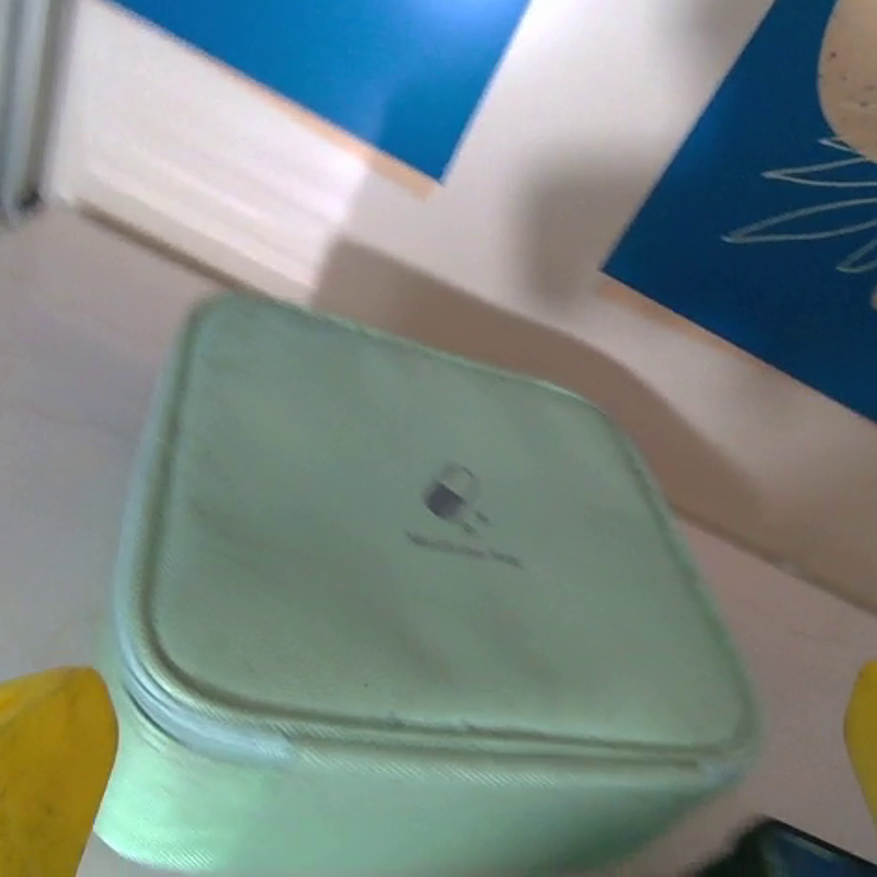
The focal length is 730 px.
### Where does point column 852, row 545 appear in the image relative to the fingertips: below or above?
above

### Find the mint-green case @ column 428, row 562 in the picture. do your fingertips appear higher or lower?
lower

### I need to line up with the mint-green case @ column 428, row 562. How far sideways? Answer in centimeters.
1.8 to the left

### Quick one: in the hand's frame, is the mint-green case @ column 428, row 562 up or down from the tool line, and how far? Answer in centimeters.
9.9 down

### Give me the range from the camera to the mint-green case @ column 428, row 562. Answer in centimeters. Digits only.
28.1

